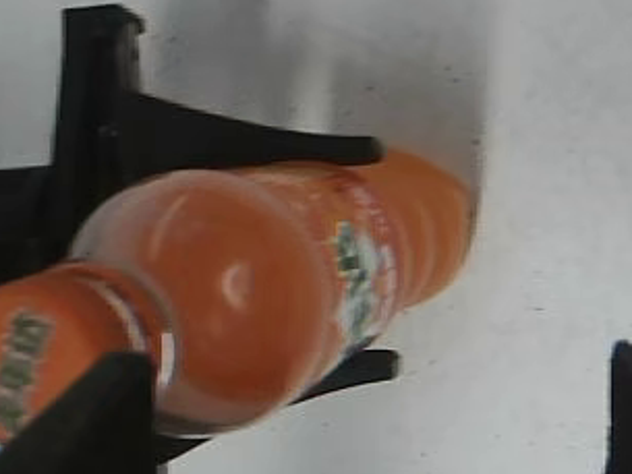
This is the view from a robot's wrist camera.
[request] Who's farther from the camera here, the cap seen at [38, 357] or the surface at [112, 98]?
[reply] The surface at [112, 98] lies farther out.
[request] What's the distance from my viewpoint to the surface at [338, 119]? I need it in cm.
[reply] I'd estimate 40.2 centimeters.
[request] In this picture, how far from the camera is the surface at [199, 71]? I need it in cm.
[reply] I'd say 42.0 centimeters.
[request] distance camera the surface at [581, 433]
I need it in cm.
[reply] About 38.0 centimeters.
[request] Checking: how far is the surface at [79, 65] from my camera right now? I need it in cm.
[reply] Roughly 29.9 centimeters.
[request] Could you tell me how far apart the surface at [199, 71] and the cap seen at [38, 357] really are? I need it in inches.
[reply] Roughly 10.5 inches.
